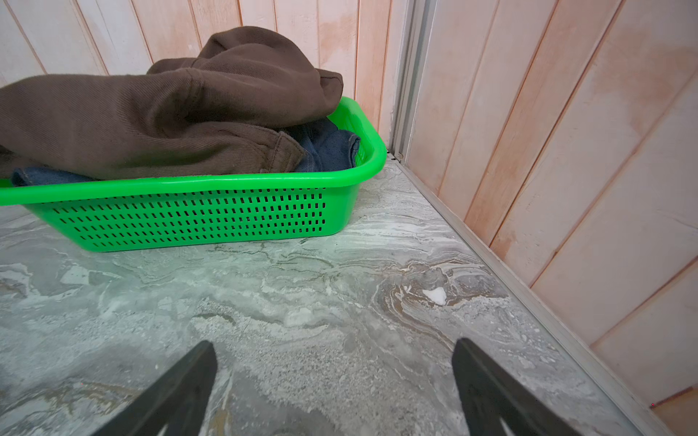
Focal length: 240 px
Q1. For this image, is the camera closer to the spot at (x=223, y=246) or not, when compared with the spot at (x=63, y=200)? (yes/no)
A1. No.

Q2. What depth would a depth sensor at the camera report for the spot at (x=552, y=290)? Roughly is fine. Tell me briefly.
A2. Estimated at 27 centimeters.

Q3. What's the range from the camera to the spot at (x=216, y=366)? Roughly is fine. Tell me briefly.
A3. 10 centimeters, roughly.

Q4. Estimate how far from the lens the spot at (x=118, y=48) is. Roughly is fine. Tell me briefly.
A4. Roughly 35 centimeters from the viewpoint.

Q5. Checking: how far is the spot at (x=492, y=122) from my camera right now? Roughly is fine. Answer in a sentence.
A5. That's 32 centimeters.

Q6. Depth estimate for the spot at (x=58, y=150), please. Roughly is fine. Tell me briefly.
A6. Looks like 19 centimeters.

Q7. distance from the spot at (x=223, y=246) to the spot at (x=552, y=290)? Roughly is fine. Answer in a sentence.
A7. My estimate is 38 centimeters.

Q8. Measure how far the spot at (x=58, y=150) and the spot at (x=118, y=48) are from each other. Roughly is fine. Answer in a sentence.
A8. My estimate is 26 centimeters.

